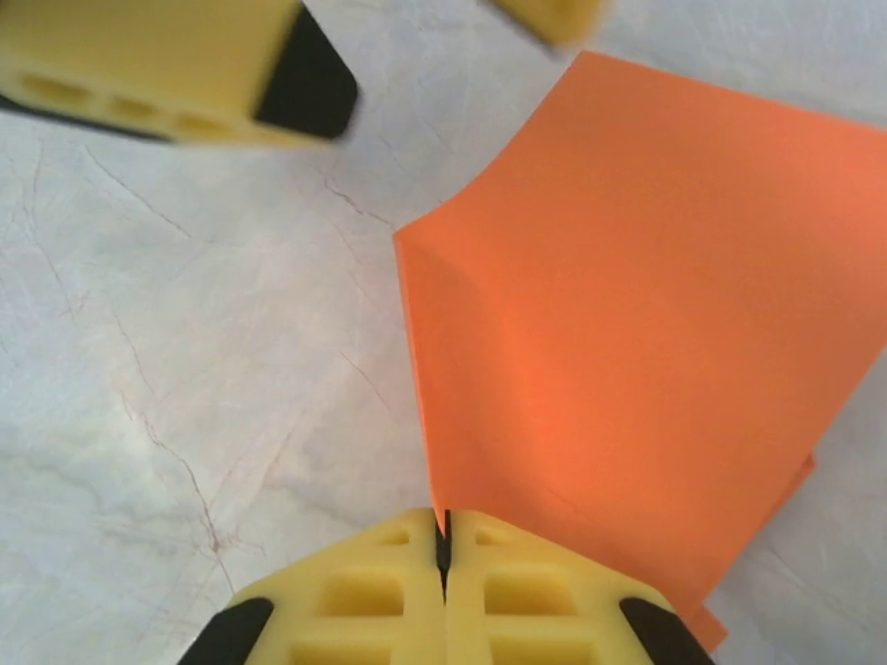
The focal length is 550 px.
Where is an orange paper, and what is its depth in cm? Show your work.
Pixel: (645, 304)
Edges: (438, 209), (838, 411)
Apparent size = √((838 - 438)² + (411 - 209)²) = 448 px
Real size ≈ 11.3 cm
Distance from the camera = focal length · real size / apparent size = 550 · 11.3 / 448 = 13.9 cm
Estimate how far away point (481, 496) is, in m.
0.120
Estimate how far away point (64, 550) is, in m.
0.132
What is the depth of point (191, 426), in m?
0.146
